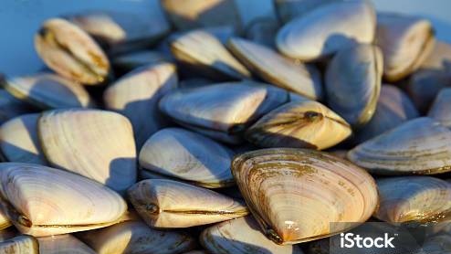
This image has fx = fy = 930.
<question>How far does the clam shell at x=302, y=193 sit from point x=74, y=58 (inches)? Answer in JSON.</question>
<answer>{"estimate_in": 5.6}</answer>
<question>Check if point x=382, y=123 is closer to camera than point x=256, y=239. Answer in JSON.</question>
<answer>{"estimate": false}</answer>
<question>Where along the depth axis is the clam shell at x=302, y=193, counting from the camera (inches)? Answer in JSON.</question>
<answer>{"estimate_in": 13.4}</answer>
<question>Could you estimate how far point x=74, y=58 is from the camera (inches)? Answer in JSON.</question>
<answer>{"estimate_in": 16.6}</answer>
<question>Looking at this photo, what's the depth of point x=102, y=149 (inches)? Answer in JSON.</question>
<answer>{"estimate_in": 14.7}</answer>
